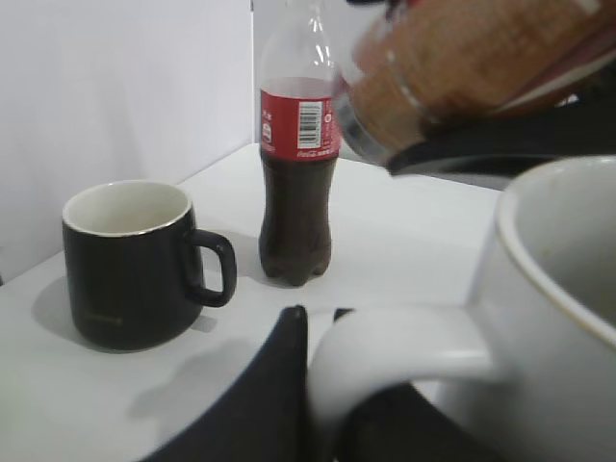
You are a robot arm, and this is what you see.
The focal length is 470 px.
From the camera's point of view, how much farther is the red-labelled cola bottle at pixel (296, 173) than the black mug at pixel (130, 265), in inches?

2.2 in

How far does the camera sit from the surface at (445, 279), in inches?

16.3 in

how far away is the black mug at pixel (130, 265) from the red-labelled cola bottle at pixel (296, 173)
Measure in inches.

5.2 in

